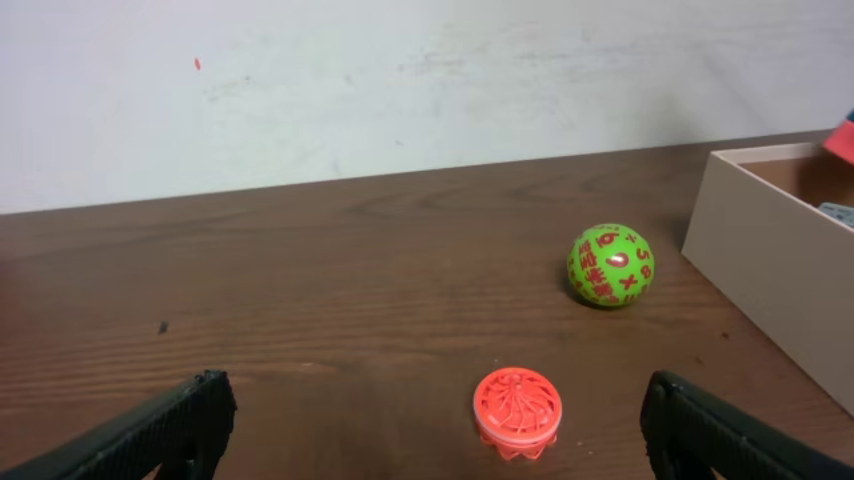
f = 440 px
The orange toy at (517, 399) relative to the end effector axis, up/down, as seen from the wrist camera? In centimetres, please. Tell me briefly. Target offset 12.8 cm down.
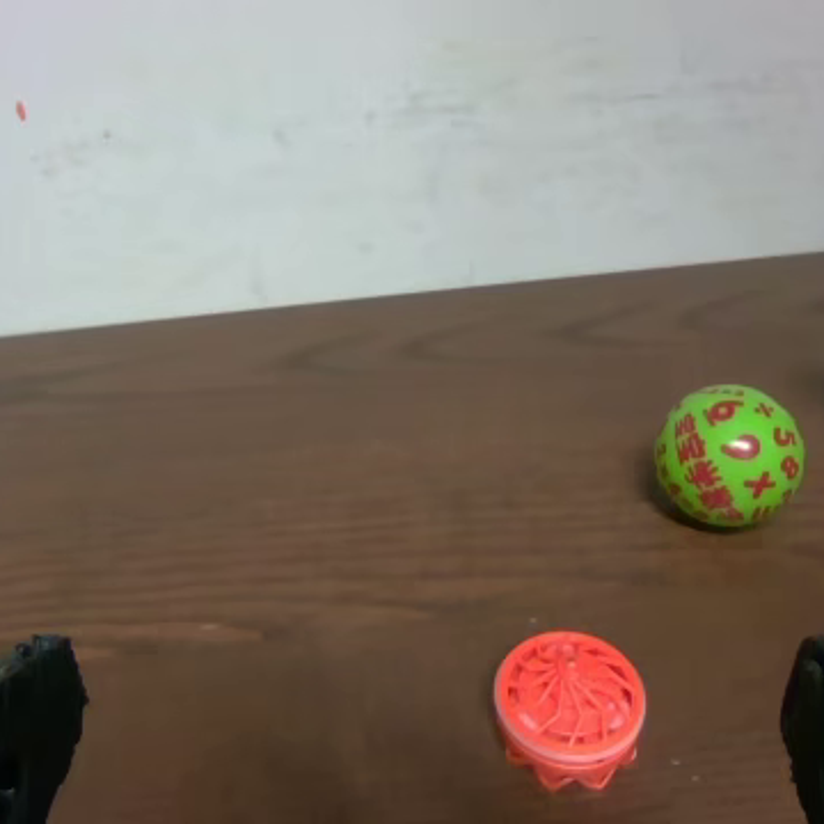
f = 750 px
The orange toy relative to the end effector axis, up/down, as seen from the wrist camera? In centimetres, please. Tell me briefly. Target offset 12.8 cm down.
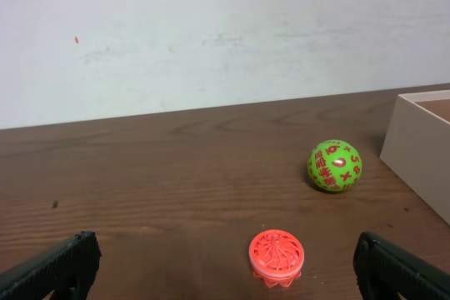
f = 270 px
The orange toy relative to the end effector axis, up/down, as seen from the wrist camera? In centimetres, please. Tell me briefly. Target offset 12.7 cm down.
